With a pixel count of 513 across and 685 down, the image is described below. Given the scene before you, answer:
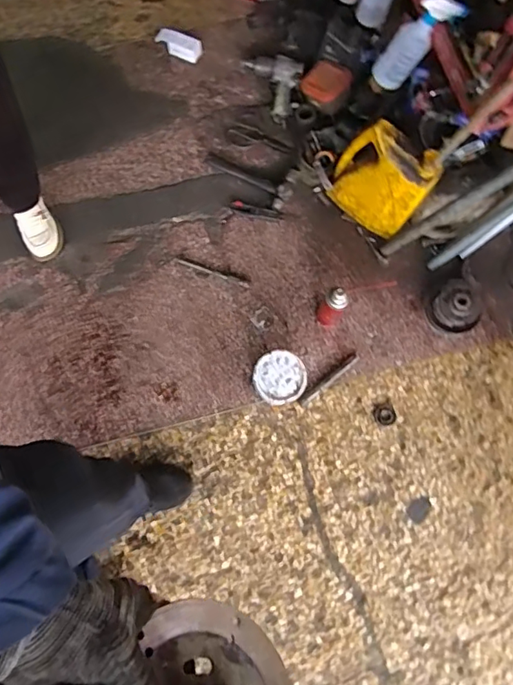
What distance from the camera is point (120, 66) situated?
4.998 feet

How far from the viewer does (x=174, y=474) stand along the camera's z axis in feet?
3.972

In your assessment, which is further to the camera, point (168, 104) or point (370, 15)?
point (168, 104)

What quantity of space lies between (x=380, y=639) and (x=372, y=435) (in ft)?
1.444

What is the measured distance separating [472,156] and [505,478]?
78.9cm

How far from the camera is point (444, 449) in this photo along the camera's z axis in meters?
1.286

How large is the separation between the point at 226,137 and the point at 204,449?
879 mm

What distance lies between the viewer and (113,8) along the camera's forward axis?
1600 millimetres

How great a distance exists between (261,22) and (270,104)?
0.308m

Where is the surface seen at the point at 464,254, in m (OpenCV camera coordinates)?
(0.545, -0.232, 1.367)

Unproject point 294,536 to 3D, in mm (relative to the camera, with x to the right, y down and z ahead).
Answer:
(87, 449, 1227)

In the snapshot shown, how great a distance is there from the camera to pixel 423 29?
1091 millimetres

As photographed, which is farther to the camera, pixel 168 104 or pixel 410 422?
pixel 168 104

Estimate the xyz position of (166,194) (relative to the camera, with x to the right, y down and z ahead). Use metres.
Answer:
(-0.251, -0.415, 1.421)

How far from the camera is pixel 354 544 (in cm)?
122.7

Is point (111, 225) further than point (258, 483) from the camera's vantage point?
Yes

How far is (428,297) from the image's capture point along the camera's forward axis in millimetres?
1383

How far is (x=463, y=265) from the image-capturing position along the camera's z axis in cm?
136.4

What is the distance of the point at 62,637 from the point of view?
1.038ft

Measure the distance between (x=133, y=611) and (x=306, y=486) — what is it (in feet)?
3.052

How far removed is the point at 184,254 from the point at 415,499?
0.838 metres
